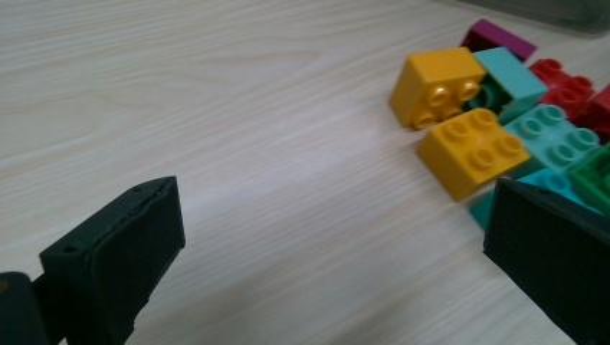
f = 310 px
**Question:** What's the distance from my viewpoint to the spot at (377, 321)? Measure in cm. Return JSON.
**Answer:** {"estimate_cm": 11.4}

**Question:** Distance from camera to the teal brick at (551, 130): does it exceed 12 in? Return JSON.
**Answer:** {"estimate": false}

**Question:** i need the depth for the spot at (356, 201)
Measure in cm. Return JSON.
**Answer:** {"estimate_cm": 13.8}

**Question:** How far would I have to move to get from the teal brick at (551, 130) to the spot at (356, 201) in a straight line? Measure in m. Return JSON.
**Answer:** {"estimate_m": 0.096}

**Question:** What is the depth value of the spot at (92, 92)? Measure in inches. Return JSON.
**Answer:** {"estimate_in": 6.4}

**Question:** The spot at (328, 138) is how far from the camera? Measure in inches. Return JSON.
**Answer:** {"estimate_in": 6.1}

